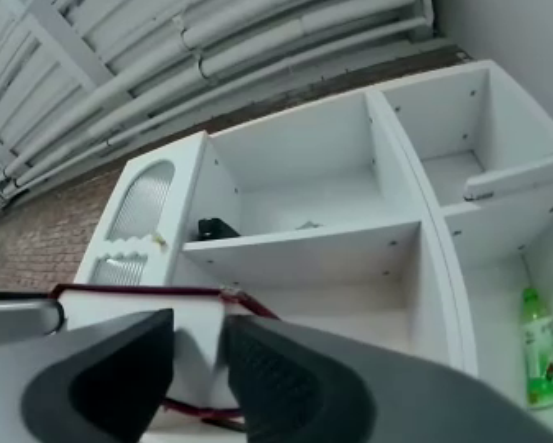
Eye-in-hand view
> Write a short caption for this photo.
Gripper in front of a white cabinet
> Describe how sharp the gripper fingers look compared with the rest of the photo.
The gripper fingers in the foreground are blurry, while the background is somewhat clearer.
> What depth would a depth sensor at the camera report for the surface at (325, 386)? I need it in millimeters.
63
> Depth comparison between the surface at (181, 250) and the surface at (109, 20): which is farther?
surface at (109, 20)
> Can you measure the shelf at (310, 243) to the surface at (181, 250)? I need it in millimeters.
228
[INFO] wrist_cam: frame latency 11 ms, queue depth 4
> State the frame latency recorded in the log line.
The recorded frame latency is 11 ms.
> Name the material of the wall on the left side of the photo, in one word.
Brick
